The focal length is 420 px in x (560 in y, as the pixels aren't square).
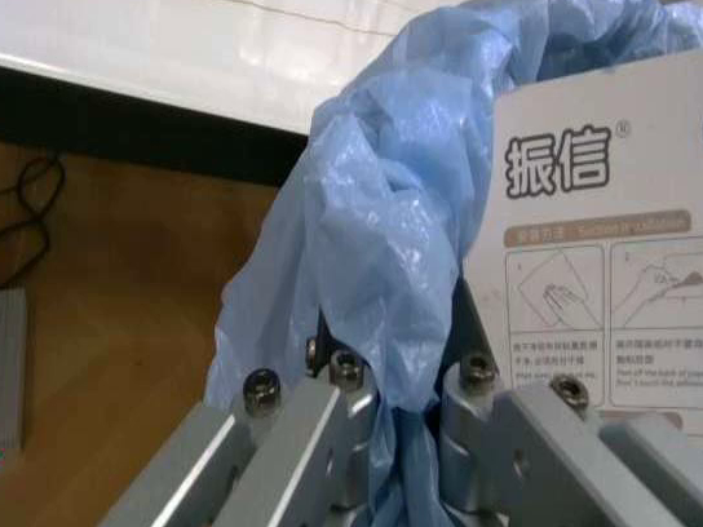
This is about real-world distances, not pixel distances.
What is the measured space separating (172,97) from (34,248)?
0.987m

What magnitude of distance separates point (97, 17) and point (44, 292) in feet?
2.947

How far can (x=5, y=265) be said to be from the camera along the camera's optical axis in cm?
90.8

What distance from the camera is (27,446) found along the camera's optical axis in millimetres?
763

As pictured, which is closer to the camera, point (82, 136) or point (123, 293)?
point (82, 136)

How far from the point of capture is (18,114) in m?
0.189

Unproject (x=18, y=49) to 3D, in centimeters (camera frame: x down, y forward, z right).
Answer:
(-6.9, 18.0, -14.4)

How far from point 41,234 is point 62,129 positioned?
975mm

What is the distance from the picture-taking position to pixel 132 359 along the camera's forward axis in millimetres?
914

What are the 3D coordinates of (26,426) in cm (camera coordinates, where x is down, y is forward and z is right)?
(22.9, 77.8, -60.7)

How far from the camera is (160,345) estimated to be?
95.4cm

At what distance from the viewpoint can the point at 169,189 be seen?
3.897 ft

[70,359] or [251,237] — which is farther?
[251,237]

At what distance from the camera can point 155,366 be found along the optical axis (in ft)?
3.036

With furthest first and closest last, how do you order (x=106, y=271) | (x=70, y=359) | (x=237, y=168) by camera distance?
(x=106, y=271) > (x=70, y=359) > (x=237, y=168)

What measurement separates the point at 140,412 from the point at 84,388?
11.4 centimetres

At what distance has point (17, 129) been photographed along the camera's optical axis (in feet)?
0.633

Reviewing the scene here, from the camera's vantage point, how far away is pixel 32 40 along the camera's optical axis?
186 millimetres

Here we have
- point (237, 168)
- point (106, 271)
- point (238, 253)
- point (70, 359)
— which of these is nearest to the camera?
point (237, 168)

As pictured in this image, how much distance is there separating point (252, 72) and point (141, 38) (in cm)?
5.7

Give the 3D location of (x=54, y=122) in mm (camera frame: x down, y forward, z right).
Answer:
(-49, 194, -138)

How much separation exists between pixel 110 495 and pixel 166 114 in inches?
30.27

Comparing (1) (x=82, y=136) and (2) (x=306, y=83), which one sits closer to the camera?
(1) (x=82, y=136)
